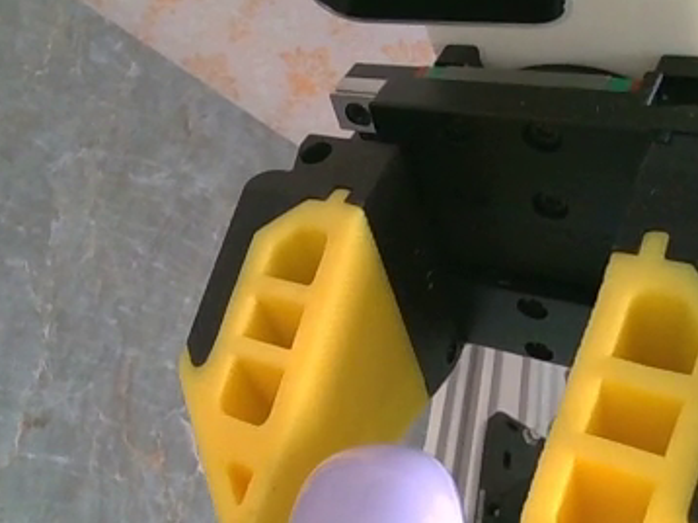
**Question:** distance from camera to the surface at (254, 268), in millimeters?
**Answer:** around 134 millimeters

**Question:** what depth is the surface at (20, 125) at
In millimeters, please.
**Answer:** around 521 millimeters

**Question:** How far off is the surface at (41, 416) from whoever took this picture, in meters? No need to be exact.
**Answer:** around 0.40 meters

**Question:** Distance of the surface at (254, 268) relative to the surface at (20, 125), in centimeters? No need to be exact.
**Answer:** around 45 centimeters

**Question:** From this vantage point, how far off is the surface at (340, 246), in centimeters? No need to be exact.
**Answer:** around 13 centimeters

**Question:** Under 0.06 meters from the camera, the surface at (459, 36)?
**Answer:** nope

